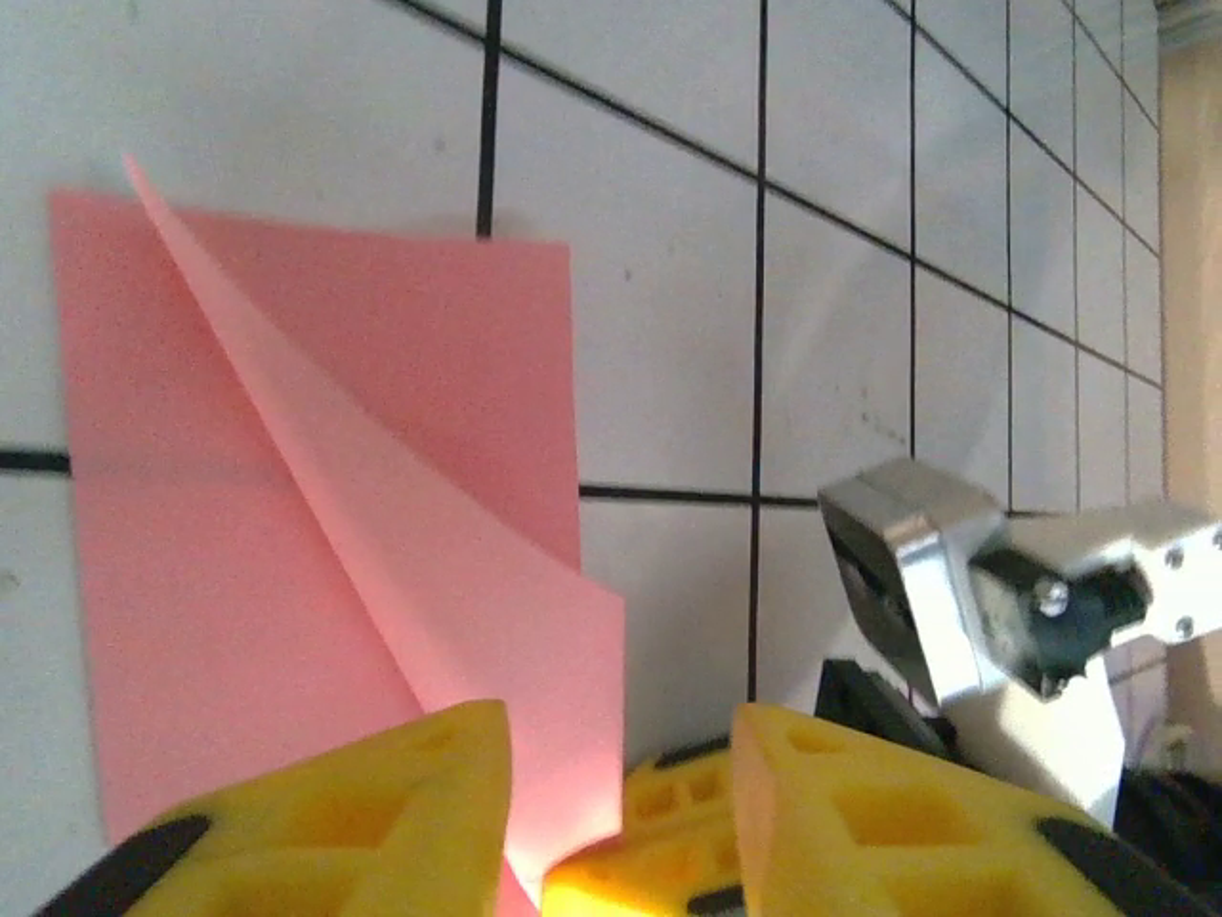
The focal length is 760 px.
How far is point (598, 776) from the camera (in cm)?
17.6
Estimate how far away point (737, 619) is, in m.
0.224
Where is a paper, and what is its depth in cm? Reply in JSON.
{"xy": [277, 425], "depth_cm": 13.8}
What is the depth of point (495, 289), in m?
0.170
